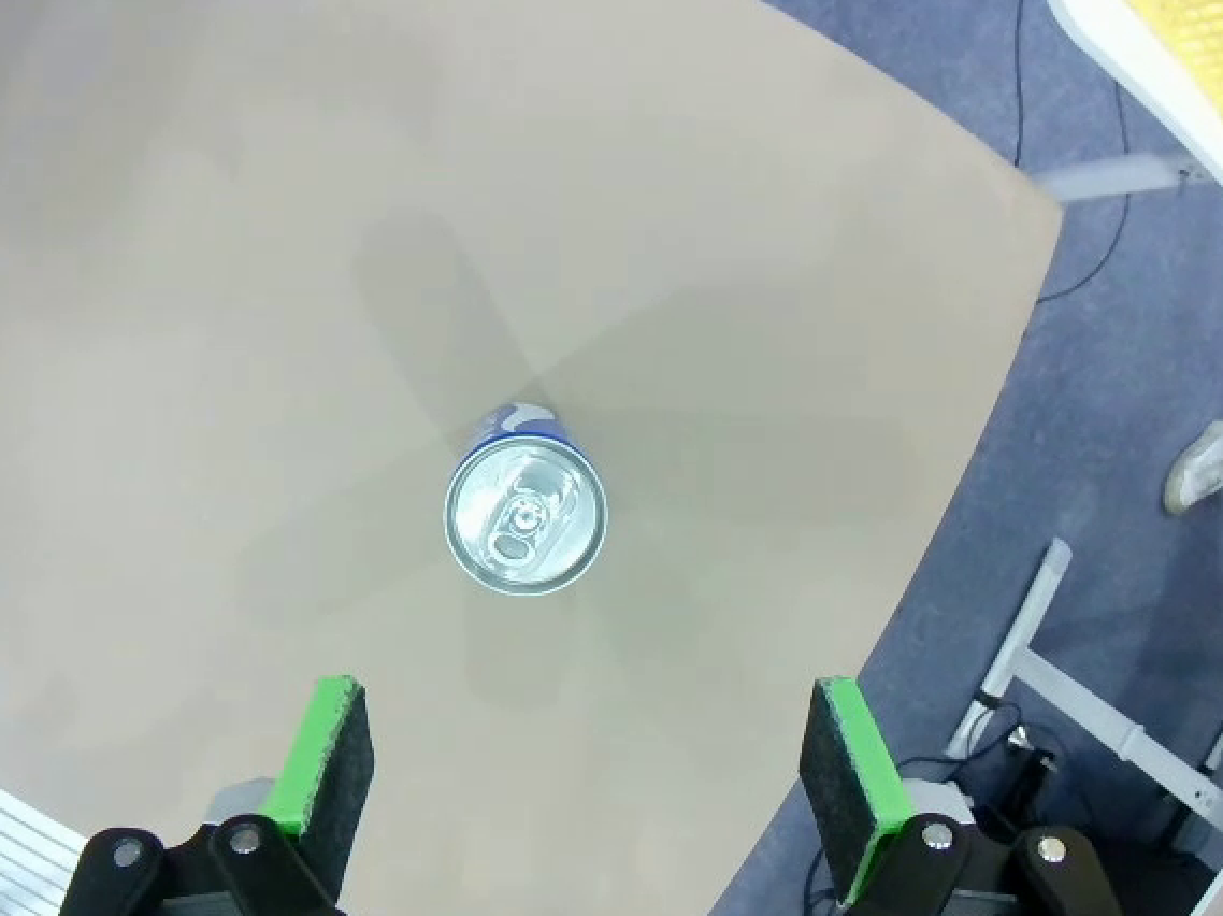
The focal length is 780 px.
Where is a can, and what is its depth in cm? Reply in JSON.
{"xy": [523, 499], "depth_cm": 24.8}
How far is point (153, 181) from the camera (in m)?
0.322
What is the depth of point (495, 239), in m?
0.351
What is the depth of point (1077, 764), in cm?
156.2
